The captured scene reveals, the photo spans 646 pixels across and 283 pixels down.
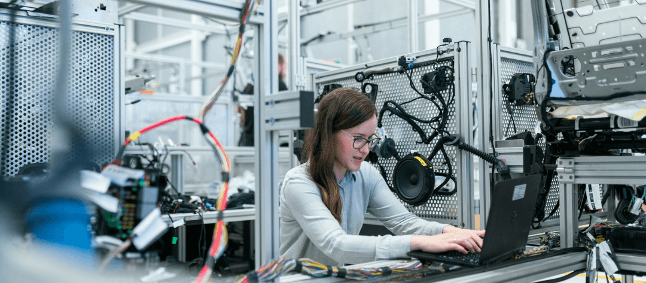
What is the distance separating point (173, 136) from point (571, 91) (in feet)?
10.4

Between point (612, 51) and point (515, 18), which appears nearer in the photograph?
point (612, 51)

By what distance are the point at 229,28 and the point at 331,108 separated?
3.41 metres

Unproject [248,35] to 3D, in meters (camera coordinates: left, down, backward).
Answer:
(0.50, -0.71, -3.38)

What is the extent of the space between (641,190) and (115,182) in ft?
5.39

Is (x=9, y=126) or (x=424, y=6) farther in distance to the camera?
(x=424, y=6)

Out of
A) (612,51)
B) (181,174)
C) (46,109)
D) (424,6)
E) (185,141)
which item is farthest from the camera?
(424,6)

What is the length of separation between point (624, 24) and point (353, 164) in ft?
2.42

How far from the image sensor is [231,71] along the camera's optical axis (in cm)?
81

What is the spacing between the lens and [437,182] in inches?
66.1

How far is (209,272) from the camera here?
0.75 m

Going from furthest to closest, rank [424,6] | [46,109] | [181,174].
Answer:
[424,6]
[181,174]
[46,109]

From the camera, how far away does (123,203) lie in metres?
0.72

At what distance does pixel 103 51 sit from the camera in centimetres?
165

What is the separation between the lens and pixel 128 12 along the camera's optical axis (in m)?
3.50

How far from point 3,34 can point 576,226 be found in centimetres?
165

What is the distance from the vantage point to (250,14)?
853mm

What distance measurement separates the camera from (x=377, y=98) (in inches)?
73.1

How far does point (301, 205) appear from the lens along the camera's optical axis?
120 cm

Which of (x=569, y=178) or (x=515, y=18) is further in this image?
(x=515, y=18)

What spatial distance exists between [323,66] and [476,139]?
2.90 ft

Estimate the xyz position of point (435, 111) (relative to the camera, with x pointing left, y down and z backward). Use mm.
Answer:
(-360, -97, -1632)

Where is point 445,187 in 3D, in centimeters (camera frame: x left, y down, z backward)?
(-48, 18, -200)
